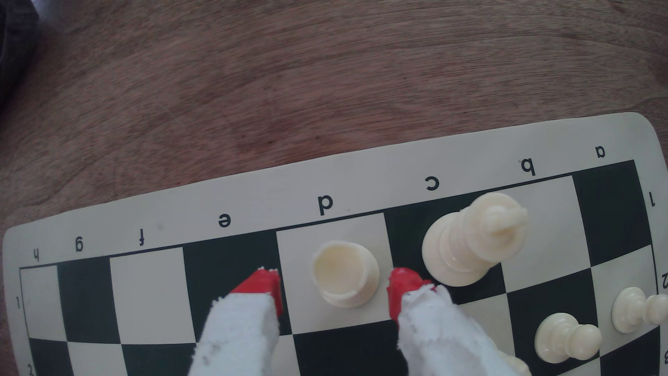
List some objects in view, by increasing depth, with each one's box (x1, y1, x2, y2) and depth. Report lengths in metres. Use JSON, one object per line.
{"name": "white chess pawn", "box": [422, 193, 528, 286], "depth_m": 0.095}
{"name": "white chess pawn", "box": [534, 313, 602, 363], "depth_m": 0.123}
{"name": "white chess pawn", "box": [612, 287, 668, 333], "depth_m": 0.124}
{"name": "chess board mat", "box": [3, 113, 668, 376], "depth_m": 0.148}

